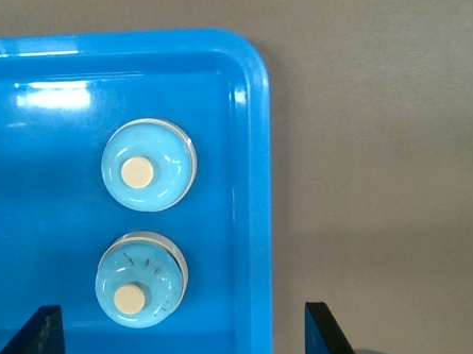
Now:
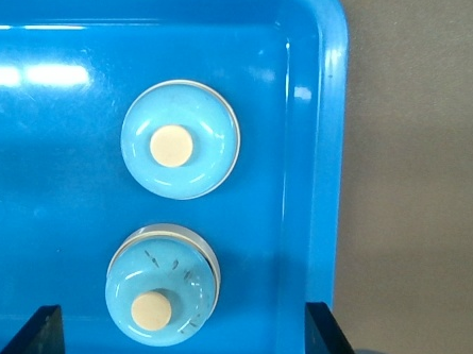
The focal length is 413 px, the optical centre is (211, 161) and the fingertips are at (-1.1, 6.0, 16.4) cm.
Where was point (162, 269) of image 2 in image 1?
[137, 267]
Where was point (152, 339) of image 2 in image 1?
[131, 322]
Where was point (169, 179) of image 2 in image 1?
[138, 197]
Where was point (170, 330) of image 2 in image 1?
[145, 314]
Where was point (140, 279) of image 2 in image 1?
[121, 274]
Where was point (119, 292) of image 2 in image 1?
[105, 286]
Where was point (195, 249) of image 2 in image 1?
[163, 249]
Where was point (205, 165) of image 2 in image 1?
[166, 184]
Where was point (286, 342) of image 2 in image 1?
[243, 322]
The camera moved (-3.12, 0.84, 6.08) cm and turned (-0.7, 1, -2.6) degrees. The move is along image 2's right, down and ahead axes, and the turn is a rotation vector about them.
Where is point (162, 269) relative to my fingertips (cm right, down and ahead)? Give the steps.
Same point in image 1: (137, 267)
Lens distortion: small
Without the rotation = (137, 267) rotated by (0.7, -1, 2.6) degrees = (125, 258)
Parallax in x = 125 - 162 = -37 px
Pixels from centre = 125 - 211 = -86 px
Depth = (focal length × move right - pixels from centre × move ahead) / parallax = (413 × (-3.12) - (-86) × 6.08) / (-37) = (-1288.56 - (-522.88)) / (-37) = -765.68 / (-37) = 20.7 cm
Right of the camera = (x - centre x) × depth / focal length = (162 - 211) × 20.7 / 413 = -2.5 cm
Down from the camera = (y - centre y) × depth / focal length = (269 - 161) × 20.7 / 413 = 5.4 cm
Offset = (right, down, depth) - fingertips = (-2.5, 5.4, 20.7) - (-1.1, 6.0, 16.4) = (-1.4, -0.6, 4.3) cm
If I closed now, would that point be between the fingertips? no
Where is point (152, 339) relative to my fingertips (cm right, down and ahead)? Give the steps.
Same point in image 1: (131, 322)
Lens distortion: small
Without the rotation = (131, 322) rotated by (0.7, -1, 2.6) degrees = (117, 313)
Parallax in x = 117 - 152 = -35 px
Pixels from centre = 117 - 211 = -94 px
Depth = (focal length × move right - pixels from centre × move ahead) / parallax = (413 × (-3.12) - (-94) × 6.08) / (-35) = (-1288.56 - (-571.52)) / (-35) = -717.04 / (-35) = 20.5 cm
Right of the camera = (x - centre x) × depth / focal length = (152 - 211) × 20.5 / 413 = -2.9 cm
Down from the camera = (y - centre y) × depth / focal length = (339 - 161) × 20.5 / 413 = 8.8 cm
Offset = (right, down, depth) - fingertips = (-2.9, 8.8, 20.5) - (-1.1, 6.0, 16.4) = (-1.8, 2.8, 4.1) cm
If I closed now, would that point be between the fingertips? no
